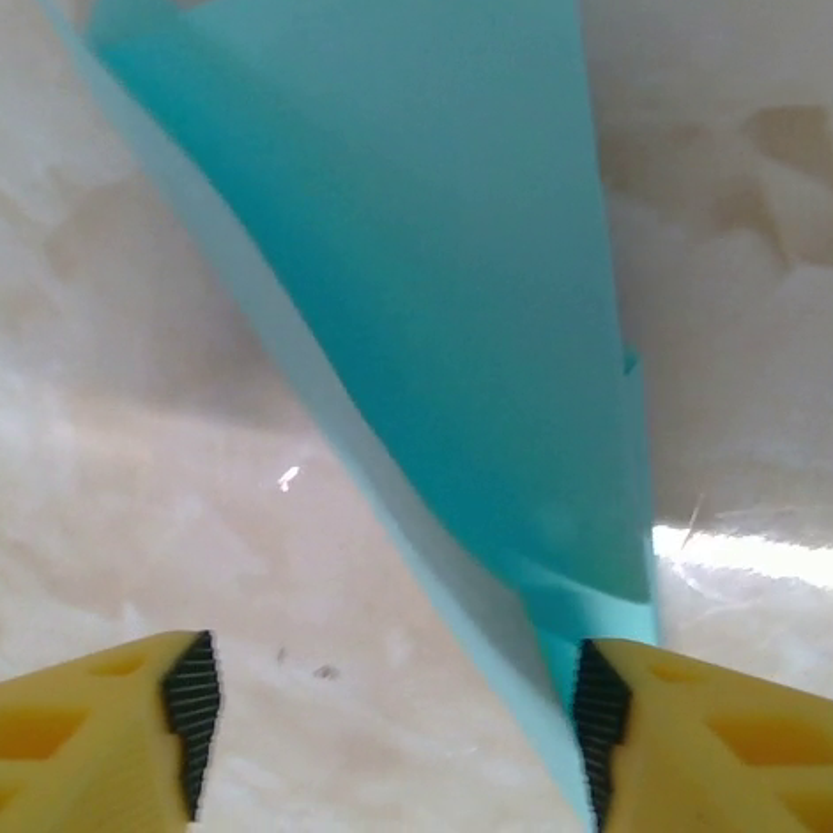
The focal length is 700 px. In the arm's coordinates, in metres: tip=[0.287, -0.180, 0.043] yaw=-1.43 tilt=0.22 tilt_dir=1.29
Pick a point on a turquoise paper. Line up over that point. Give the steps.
Turquoise paper: at (374, 152)
Going straight down, the gripper lands at: (433, 547)
Offset right in the picture: about -0.010 m
Offset up in the picture: about 0.065 m
Picture right, in the arm's axes = (cos(yaw), sin(yaw)) = (cos(-1.43), sin(-1.43)) = (0.140, -0.990)
Picture up, in the arm's axes = (-sin(yaw), cos(yaw)) = (0.990, 0.140)
Move = offset right * picture right + offset up * picture up = -0.010 * (0.140, -0.990) + 0.065 * (0.990, 0.140) = (0.063, 0.019) m
Goal = tip + move = (0.287, -0.180) + (0.063, 0.019) = (0.350, -0.161) m
Distance to move = sqrt(0.063^2 + 0.019^2) = 0.066 m
Lined up before the move (within 0.02 m)? 0.066 >= 0.02, so no
